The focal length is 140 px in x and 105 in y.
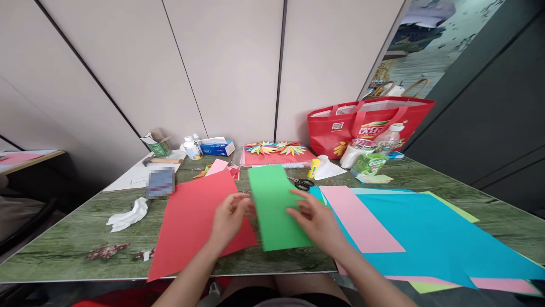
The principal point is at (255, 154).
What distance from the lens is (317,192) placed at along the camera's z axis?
42.4 centimetres

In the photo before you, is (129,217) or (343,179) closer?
(129,217)

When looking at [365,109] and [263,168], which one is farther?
[365,109]

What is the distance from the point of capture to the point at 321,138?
55.6cm

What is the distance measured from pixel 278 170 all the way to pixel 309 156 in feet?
1.07

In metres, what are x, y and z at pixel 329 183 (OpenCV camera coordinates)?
(0.254, 0.132, 0.463)

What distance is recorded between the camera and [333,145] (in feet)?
1.82

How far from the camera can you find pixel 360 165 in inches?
18.29

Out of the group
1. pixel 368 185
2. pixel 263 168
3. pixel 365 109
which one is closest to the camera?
pixel 263 168

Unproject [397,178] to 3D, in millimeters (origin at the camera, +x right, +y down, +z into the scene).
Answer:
(503, 112, 477)

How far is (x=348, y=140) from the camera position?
547mm

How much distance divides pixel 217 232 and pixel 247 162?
36.6 cm

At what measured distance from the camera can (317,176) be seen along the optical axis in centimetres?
49.5

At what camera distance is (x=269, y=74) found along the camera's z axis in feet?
1.97

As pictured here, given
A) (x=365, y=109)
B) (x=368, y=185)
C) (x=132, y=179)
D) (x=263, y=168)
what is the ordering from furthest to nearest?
1. (x=365, y=109)
2. (x=132, y=179)
3. (x=368, y=185)
4. (x=263, y=168)

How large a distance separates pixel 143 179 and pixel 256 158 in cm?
44.1

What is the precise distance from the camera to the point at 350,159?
0.49 m

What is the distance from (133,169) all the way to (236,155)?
1.388 feet

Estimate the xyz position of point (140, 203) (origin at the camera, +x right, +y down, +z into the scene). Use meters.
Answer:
(-0.313, 0.180, 0.373)

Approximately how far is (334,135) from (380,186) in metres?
0.28

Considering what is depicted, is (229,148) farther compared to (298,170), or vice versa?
(229,148)

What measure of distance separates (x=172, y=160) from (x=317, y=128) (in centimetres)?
62.7

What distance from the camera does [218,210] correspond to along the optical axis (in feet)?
0.83
